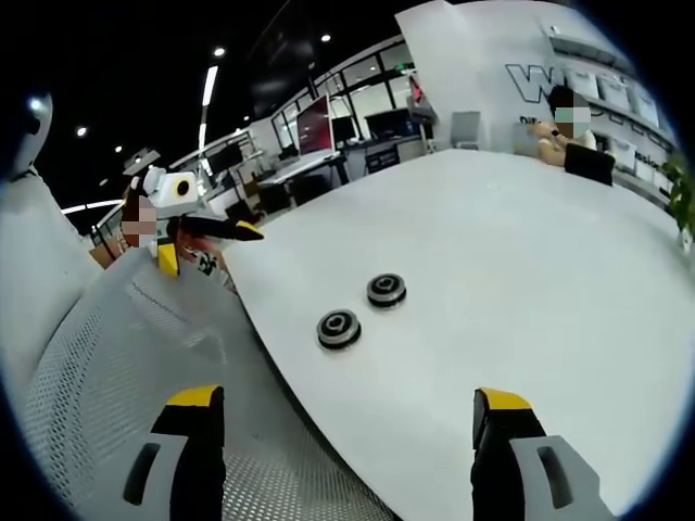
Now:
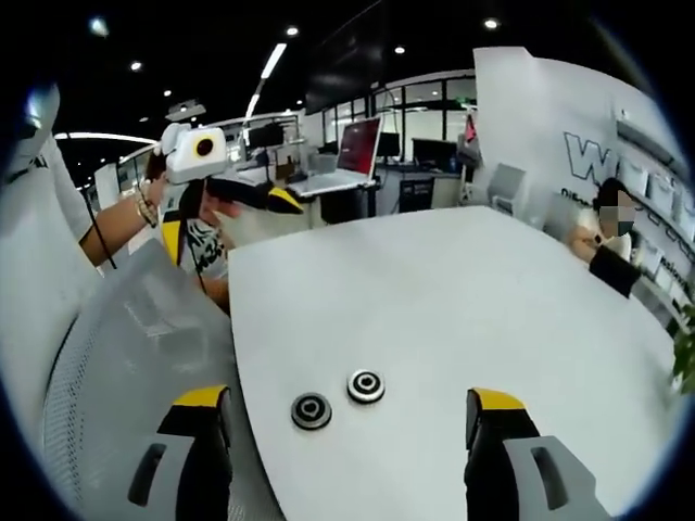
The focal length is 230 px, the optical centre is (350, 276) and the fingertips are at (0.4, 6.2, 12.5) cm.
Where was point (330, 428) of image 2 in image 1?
[360, 340]
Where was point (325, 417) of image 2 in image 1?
[353, 329]
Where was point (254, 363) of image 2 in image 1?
[266, 312]
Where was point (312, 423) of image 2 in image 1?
[340, 338]
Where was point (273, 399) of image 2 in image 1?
[294, 335]
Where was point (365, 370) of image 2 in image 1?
[381, 275]
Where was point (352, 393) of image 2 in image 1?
[373, 298]
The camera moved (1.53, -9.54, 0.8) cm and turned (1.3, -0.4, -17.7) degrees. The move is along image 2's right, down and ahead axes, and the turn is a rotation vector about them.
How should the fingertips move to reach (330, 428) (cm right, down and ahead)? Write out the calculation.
In image 1: (360, 340)
Lens distortion: too large to triangulate
Depth ≈ 20.8 cm
Right of the camera ≈ -2.1 cm
Down from the camera ≈ 16.3 cm
From the fingertips = (right, down, depth) − fingertips = (-2.1, 16.3, 20.8) − (0.4, 6.2, 12.5) = (-2.5, 10.1, 8.3) cm
Would the fingertips close on that exact spot? no
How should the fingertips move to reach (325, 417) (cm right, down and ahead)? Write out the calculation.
In image 1: (353, 329)
Lens distortion: too large to triangulate
Depth ≈ 20.5 cm
Right of the camera ≈ -2.5 cm
Down from the camera ≈ 14.6 cm
From the fingertips = (right, down, depth) − fingertips = (-2.5, 14.6, 20.5) − (0.4, 6.2, 12.5) = (-2.9, 8.4, 8.0) cm
Would the fingertips close on that exact spot? no
